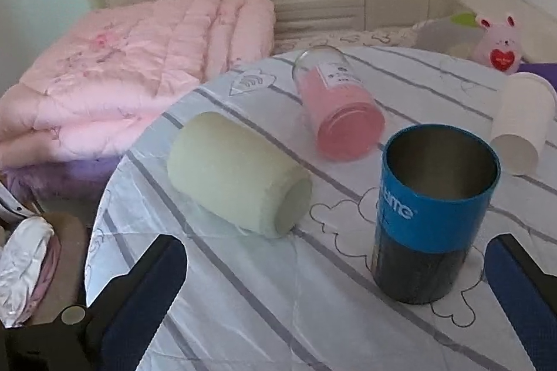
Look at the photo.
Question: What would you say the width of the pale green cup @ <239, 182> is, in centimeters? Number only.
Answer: 7.1

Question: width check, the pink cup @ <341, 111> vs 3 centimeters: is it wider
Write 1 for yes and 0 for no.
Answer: 1

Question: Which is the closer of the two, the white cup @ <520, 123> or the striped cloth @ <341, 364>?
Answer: striped cloth

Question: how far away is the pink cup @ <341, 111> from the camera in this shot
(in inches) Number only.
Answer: 12.5

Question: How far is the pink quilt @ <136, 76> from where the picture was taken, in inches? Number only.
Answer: 33.8

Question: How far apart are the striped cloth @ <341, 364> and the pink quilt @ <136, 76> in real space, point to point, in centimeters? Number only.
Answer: 90.1

